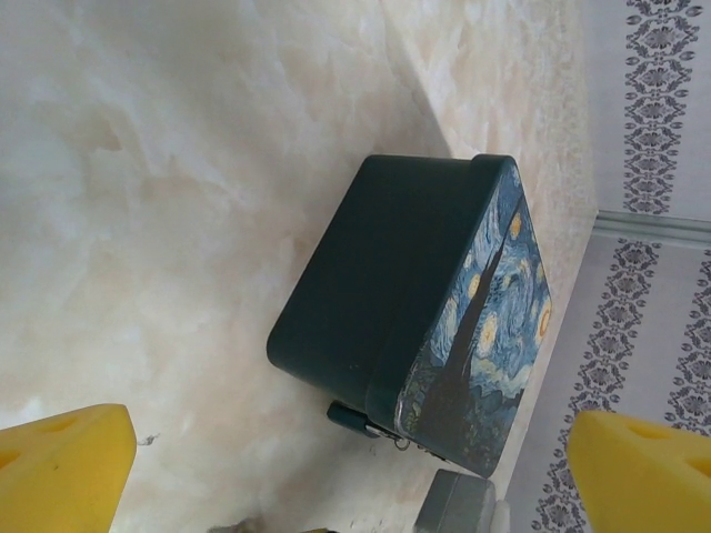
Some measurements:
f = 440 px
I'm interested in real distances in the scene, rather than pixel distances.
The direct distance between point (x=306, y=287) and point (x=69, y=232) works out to 4.0 inches.
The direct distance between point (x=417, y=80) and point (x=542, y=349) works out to 21.4 inches.
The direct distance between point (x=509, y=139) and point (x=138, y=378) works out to 13.9 inches.
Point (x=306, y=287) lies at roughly 8.1 inches from the camera.
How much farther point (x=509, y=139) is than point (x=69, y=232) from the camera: 10.1 inches.
